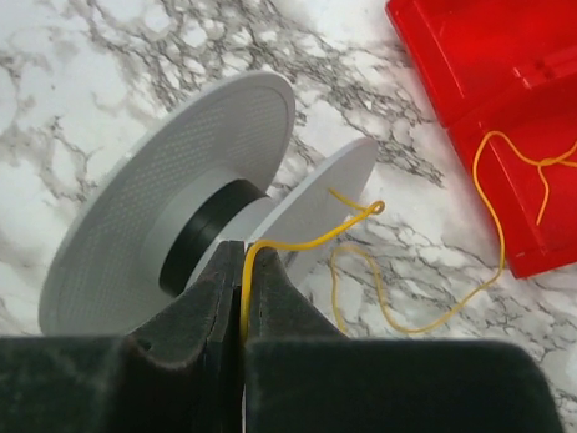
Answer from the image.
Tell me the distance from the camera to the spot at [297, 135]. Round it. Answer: ~41 cm
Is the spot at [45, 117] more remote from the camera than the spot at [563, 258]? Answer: yes
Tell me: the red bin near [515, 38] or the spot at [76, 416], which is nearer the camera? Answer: the spot at [76, 416]
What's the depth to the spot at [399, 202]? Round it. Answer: ~39 cm
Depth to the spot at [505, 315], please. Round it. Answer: ~36 cm
